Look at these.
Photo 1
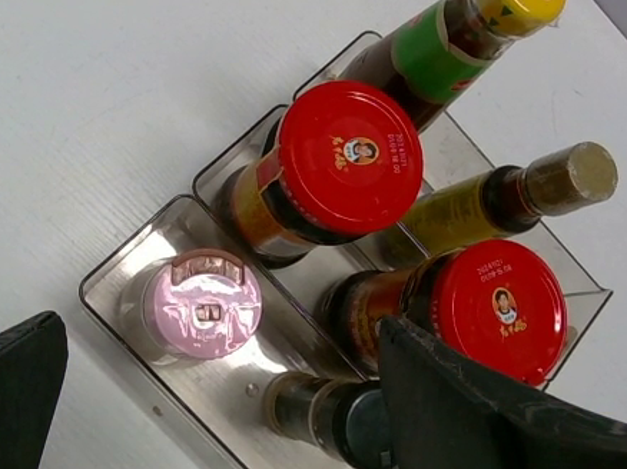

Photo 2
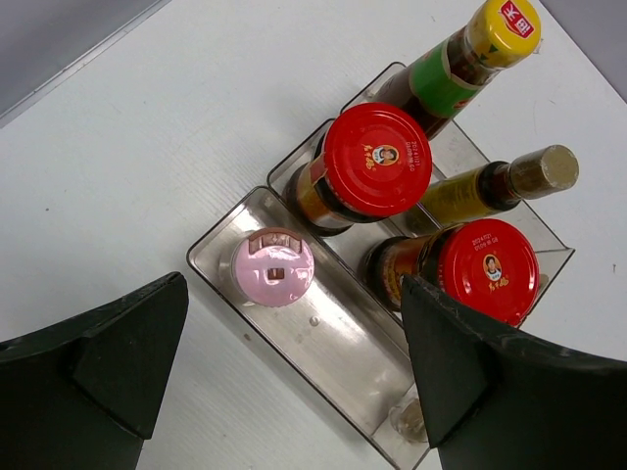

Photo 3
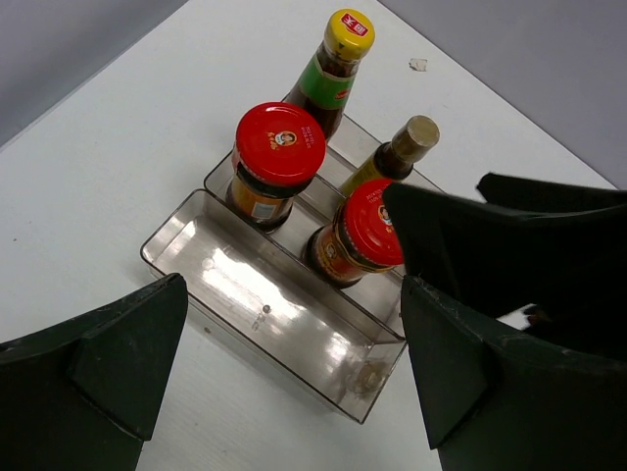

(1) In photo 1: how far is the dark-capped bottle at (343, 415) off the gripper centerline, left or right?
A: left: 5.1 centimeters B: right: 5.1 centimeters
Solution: B
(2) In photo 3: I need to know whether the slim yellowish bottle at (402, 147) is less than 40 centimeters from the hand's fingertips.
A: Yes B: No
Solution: A
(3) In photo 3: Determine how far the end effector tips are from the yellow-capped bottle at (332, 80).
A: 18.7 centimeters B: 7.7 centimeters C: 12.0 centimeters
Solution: A
